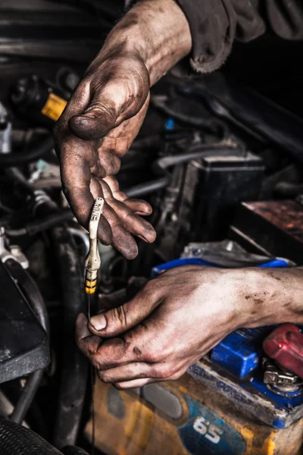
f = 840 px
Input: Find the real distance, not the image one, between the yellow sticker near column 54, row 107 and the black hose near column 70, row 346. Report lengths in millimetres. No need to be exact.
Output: roughly 389 millimeters
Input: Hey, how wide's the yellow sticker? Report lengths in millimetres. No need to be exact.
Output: The yellow sticker: about 31 millimeters.
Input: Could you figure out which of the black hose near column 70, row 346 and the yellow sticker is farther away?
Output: I think the yellow sticker.
